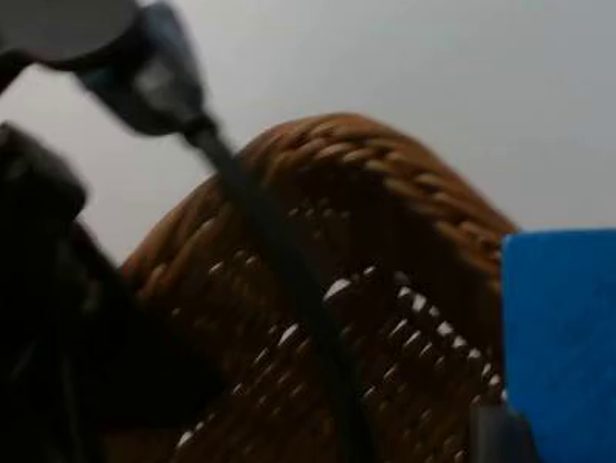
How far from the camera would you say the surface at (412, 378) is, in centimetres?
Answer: Close to 33.1 cm.
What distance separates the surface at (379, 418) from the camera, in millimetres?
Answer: Depth: 331 mm.
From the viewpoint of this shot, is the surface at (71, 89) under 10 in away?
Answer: no
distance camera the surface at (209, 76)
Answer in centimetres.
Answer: About 45.4 cm.
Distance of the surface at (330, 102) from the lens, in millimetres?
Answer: 441 mm from the camera.
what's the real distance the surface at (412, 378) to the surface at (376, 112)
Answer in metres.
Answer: Straight line: 0.150 m.
